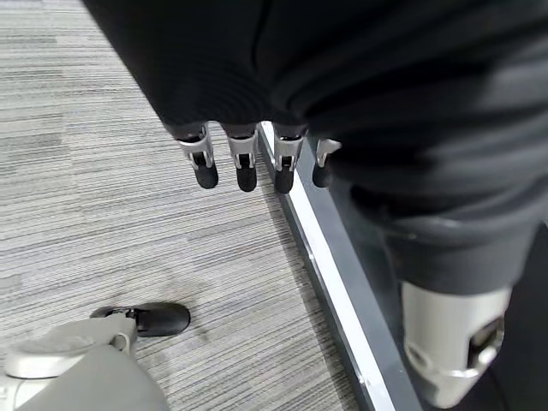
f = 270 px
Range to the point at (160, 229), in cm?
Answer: 61.7 cm
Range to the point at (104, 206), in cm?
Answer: 59.6 cm
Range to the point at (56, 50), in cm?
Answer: 66.5 cm
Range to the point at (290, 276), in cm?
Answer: 68.0 cm
